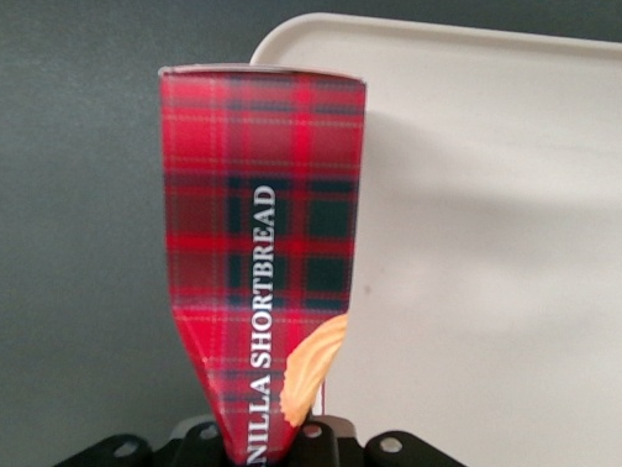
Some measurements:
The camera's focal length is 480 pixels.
What's the distance from my viewpoint to point (293, 260)? Round it. Answer: Around 4 in
I'm trying to tell which is farther from the camera, the box at pixel (262, 268) or point (557, 234). Answer: Point (557, 234)
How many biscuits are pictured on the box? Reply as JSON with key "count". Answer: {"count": 1}
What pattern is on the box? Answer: Tartan plaid
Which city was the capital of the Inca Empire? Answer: Cusco was the capital of the Inca Empire.
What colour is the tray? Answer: The tray is a pale cream colour.
